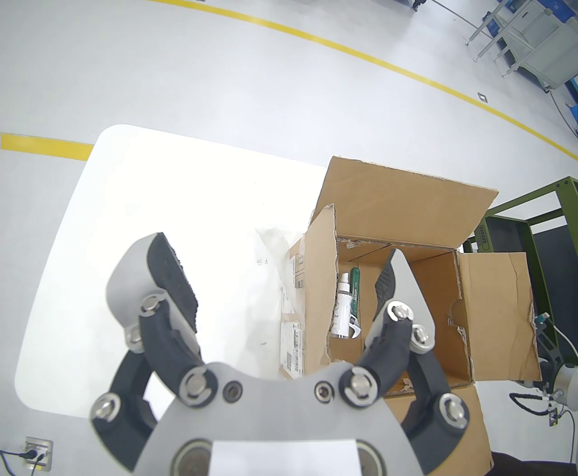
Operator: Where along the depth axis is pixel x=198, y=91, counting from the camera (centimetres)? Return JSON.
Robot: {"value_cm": 130.7}
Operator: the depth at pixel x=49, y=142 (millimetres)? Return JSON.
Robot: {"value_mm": 1023}
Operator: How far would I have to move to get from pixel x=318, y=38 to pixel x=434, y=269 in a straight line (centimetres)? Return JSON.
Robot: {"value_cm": 218.0}
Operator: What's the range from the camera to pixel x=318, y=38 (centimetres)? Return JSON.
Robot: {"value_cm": 172.5}
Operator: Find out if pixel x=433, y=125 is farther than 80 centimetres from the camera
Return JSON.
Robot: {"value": true}
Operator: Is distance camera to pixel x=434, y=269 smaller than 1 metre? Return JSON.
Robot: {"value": true}
